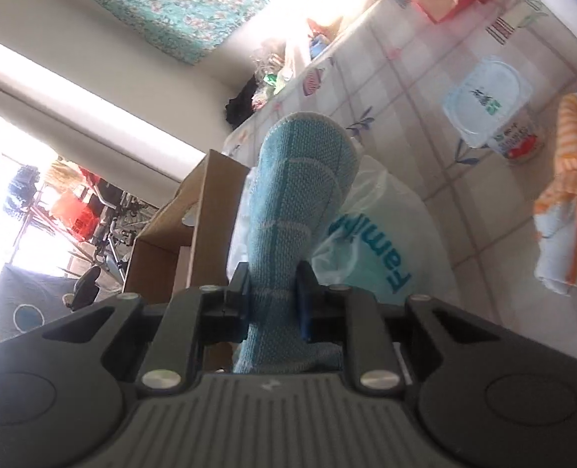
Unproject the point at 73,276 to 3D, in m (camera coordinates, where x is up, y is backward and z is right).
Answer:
(-0.371, -2.477, -1.614)

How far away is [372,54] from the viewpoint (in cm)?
46.9

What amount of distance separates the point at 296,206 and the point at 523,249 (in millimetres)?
187

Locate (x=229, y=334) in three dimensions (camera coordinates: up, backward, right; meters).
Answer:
(-0.027, -0.096, -0.015)

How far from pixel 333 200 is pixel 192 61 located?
2110 mm

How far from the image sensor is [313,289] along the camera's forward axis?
0.107m

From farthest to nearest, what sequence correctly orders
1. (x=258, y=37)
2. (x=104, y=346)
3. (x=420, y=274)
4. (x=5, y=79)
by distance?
(x=258, y=37) > (x=5, y=79) > (x=420, y=274) > (x=104, y=346)

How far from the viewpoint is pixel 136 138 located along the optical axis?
5.575 feet

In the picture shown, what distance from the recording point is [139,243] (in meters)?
0.661

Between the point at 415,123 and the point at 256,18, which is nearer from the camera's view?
the point at 415,123

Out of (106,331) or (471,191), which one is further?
(471,191)

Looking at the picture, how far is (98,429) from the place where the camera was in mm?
45

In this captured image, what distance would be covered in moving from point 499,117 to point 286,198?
0.554 ft

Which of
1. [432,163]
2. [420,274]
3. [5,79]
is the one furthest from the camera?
[5,79]

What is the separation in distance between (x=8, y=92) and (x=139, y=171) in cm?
85.6

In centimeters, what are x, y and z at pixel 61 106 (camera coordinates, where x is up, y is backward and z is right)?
(60.0, -150.9, -112.2)

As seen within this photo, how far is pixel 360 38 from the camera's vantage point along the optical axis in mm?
506

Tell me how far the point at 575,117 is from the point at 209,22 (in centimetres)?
194.9

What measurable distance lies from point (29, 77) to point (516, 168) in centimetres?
191.5

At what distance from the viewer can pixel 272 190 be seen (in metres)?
0.139

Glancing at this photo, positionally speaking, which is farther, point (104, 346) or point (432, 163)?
point (432, 163)

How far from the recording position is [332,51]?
57.0 centimetres

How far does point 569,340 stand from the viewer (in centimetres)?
17.5
